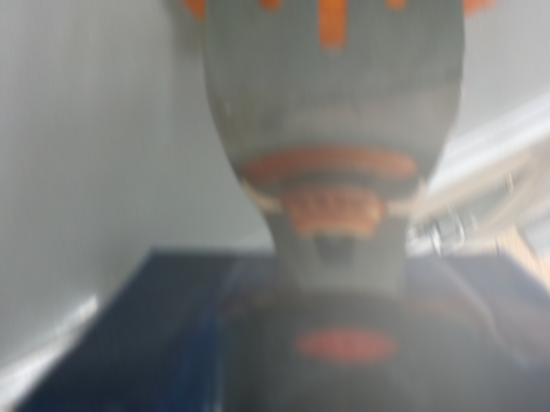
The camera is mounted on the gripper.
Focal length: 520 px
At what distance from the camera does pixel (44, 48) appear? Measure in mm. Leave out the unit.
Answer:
154
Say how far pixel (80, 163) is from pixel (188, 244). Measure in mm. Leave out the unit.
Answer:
39
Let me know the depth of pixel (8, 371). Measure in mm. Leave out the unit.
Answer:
146
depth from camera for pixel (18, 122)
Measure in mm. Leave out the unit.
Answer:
151
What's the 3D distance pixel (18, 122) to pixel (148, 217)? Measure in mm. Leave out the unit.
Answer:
47
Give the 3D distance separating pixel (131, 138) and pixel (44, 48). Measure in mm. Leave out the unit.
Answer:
38
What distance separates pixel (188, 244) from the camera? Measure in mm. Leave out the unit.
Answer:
144
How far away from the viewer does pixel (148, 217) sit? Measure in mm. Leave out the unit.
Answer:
145
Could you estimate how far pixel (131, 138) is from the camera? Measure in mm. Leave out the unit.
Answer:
149
